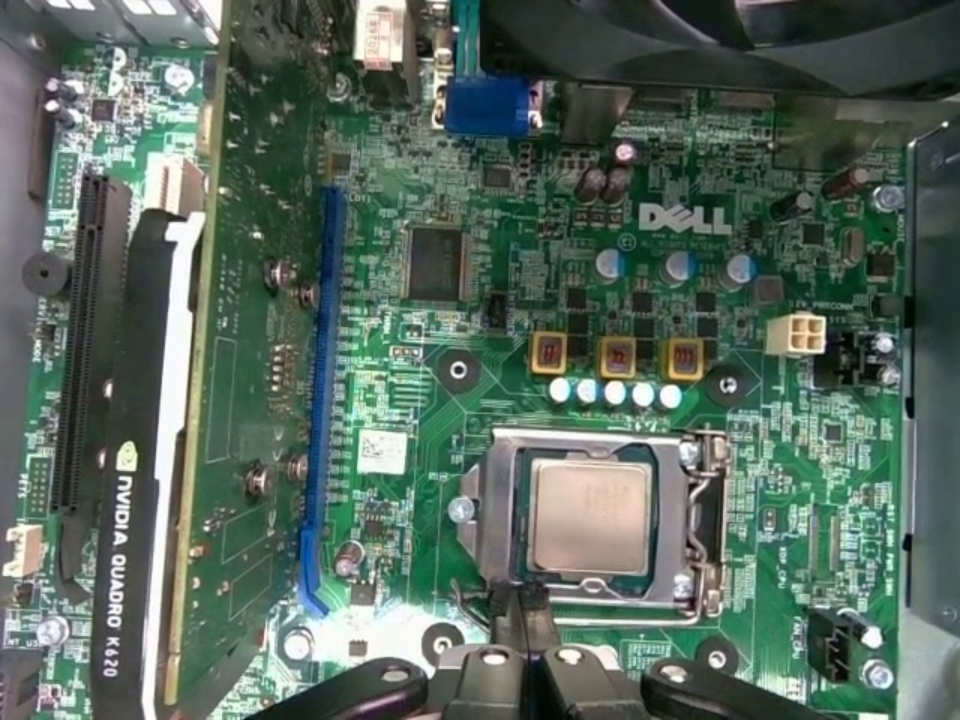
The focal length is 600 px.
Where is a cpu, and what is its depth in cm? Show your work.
Position in the image: (588, 518)
Edge pixels: (533, 517), (650, 517)
Span in pixels = 650 − 533 = 117 px
Real span ≈ 3.1 cm
Distance from the camera = focal length × real span / span in pixels = 600 × 3.1 / 117 = 15.9 cm
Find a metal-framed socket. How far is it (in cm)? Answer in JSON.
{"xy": [704, 528], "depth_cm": 16.2}
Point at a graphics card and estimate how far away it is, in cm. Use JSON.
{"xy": [132, 497], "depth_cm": 9.3}
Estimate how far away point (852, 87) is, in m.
0.114
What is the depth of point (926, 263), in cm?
17.1
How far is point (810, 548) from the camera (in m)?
0.163
